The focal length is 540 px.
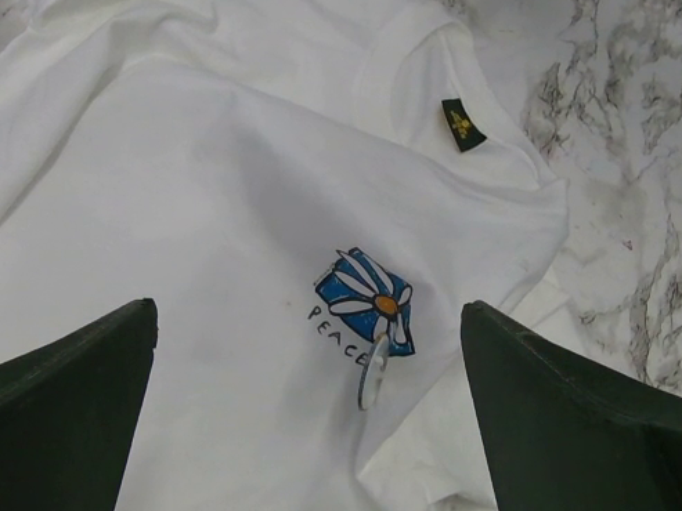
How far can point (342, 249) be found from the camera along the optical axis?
308 mm

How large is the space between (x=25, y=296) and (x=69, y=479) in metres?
0.251

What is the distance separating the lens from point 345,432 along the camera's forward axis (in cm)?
33.3

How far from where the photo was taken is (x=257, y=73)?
370 mm

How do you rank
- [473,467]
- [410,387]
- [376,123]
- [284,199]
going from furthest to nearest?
[376,123] > [473,467] > [284,199] > [410,387]

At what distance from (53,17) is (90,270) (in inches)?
6.52

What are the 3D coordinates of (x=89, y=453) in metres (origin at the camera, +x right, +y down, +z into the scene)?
(-0.051, 0.040, 0.109)

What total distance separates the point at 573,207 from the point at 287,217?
0.219 metres

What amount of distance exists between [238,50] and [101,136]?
109mm

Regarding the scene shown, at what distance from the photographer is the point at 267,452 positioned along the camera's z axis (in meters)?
0.320

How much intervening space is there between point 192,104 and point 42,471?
292 mm

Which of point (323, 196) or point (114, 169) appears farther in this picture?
point (114, 169)

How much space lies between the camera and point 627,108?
0.436 m

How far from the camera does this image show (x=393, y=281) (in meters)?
0.295

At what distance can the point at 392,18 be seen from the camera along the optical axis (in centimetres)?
40.2

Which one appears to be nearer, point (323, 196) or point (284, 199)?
point (323, 196)

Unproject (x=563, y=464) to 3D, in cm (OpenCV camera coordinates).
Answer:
(3.6, 3.4, 8.7)

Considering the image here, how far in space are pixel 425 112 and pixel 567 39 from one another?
0.152 m

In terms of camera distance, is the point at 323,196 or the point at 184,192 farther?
the point at 184,192

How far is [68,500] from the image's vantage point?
100 mm

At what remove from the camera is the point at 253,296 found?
13.36 inches

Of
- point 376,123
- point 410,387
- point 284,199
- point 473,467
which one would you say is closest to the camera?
point 410,387

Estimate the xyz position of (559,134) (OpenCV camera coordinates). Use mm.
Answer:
(168, -93, 417)
